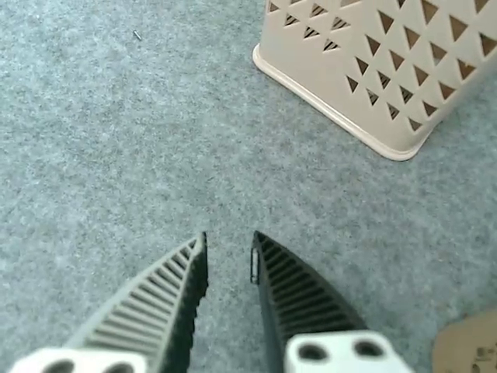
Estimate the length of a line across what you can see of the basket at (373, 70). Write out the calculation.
True size ≈ 13.4 cm
Opposite edges: (276, 80), (476, 80)
Size in pixels = 476 − 276 = 200 px
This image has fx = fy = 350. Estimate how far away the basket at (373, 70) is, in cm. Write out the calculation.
Distance = focal length × true size ÷ size in pixels = 350 × 13.4 ÷ 200 = 23.4 cm
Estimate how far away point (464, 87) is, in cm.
19.2
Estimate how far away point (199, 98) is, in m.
0.259
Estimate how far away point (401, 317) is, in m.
0.202
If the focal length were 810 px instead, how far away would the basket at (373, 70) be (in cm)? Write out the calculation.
Distance = focal length × true size ÷ size in pixels = 810 × 13.4 ÷ 200 = 54.3 cm
